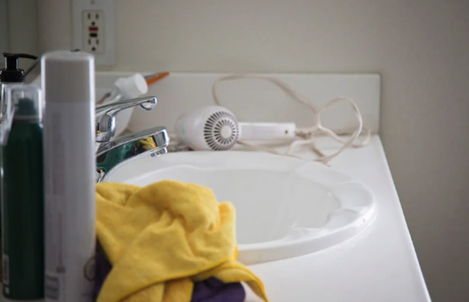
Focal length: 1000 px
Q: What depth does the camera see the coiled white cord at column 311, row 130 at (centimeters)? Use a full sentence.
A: Looking through the camera, the coiled white cord at column 311, row 130 is about 155.7 cm away.
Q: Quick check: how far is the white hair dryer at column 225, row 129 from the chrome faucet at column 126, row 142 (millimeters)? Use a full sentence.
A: The vector from the white hair dryer at column 225, row 129 to the chrome faucet at column 126, row 142 has a length of 364 mm.
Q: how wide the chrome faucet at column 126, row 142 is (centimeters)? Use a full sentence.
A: The physical width of the chrome faucet at column 126, row 142 comes out to 9.5 cm.
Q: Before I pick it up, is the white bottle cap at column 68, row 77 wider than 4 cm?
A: yes
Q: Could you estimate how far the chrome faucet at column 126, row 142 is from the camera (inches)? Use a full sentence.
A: The chrome faucet at column 126, row 142 is at a depth of 44.6 in.
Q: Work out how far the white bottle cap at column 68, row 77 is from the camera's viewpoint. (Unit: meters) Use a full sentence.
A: The white bottle cap at column 68, row 77 appears at a camera distance of 0.919 m.
